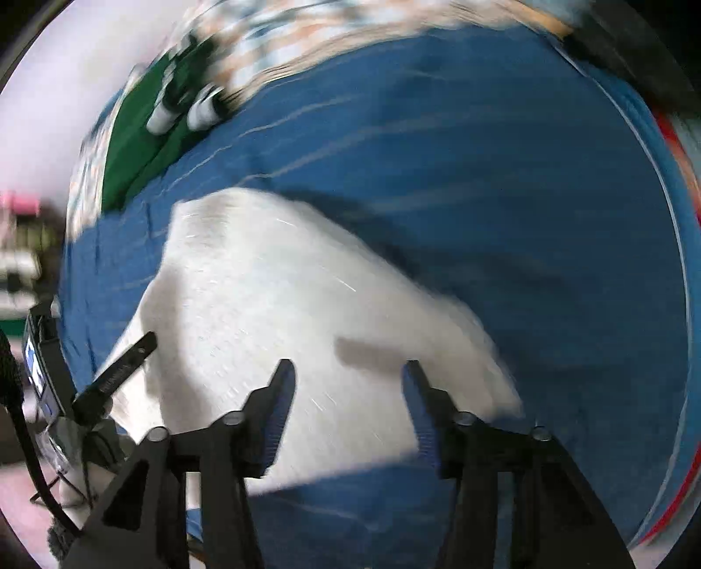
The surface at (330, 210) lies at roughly 0.231 meters from the camera.
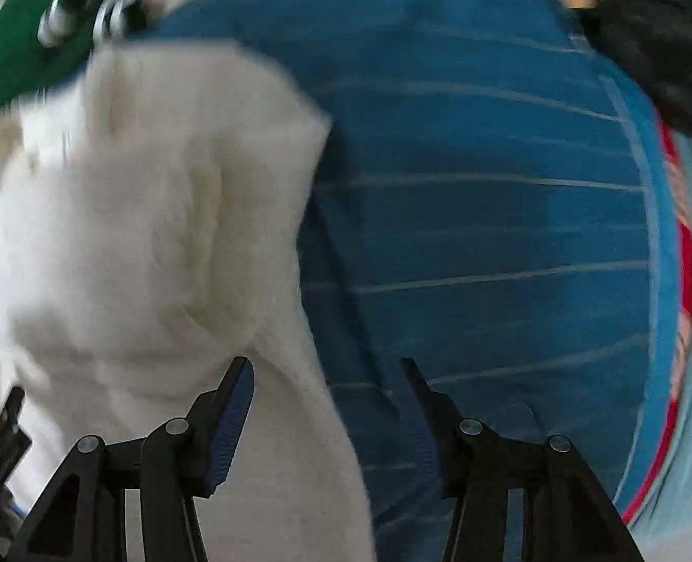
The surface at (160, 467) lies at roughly 0.056 meters from the camera.
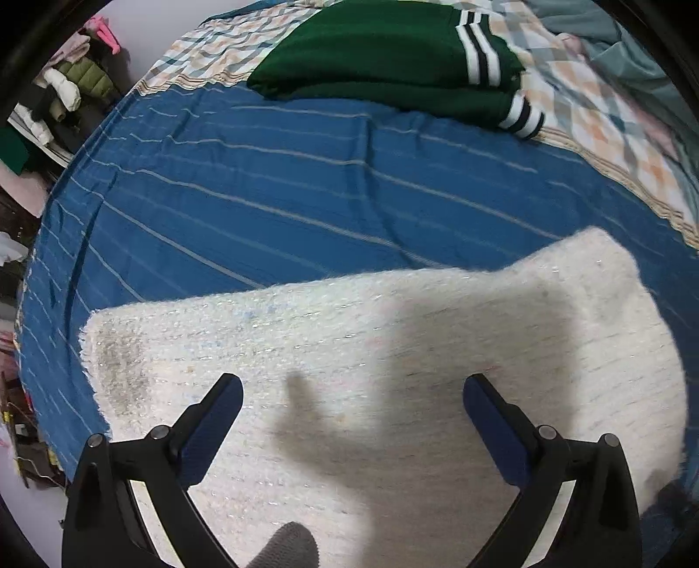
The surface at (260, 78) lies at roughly 0.248 meters from the camera.
